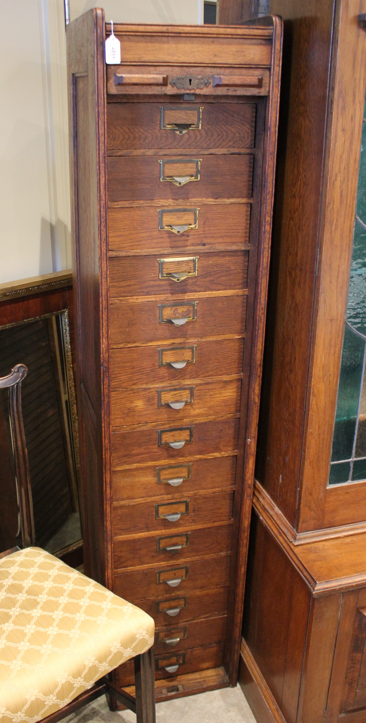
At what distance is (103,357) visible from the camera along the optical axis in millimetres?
1443

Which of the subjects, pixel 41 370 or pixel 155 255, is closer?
pixel 155 255

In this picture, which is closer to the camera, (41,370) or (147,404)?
(147,404)

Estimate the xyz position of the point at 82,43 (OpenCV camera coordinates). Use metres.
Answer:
(-0.22, -0.69, 1.34)

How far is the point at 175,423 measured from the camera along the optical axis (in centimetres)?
159

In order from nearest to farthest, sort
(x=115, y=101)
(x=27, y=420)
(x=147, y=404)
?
(x=115, y=101)
(x=147, y=404)
(x=27, y=420)

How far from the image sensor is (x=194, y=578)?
70.0 inches

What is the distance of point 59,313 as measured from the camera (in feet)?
6.50

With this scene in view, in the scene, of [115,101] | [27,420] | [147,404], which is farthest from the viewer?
[27,420]

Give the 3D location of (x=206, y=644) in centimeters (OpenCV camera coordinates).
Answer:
(7, 86, 188)

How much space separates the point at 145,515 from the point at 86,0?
60.4 inches

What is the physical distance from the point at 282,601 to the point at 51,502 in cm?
86

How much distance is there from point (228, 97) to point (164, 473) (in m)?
0.93

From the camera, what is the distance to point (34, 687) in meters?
1.25

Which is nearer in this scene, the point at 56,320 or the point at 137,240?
the point at 137,240

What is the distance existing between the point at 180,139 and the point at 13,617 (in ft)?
3.71

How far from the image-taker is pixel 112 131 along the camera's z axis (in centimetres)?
132

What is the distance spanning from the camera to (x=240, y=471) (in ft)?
5.55

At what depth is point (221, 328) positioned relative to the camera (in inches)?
60.7

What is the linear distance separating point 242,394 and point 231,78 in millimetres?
755

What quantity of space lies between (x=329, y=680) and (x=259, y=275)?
40.5 inches

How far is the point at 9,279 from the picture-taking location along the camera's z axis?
1.87m

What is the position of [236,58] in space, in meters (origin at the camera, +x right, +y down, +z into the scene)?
(0.11, -0.64, 1.30)
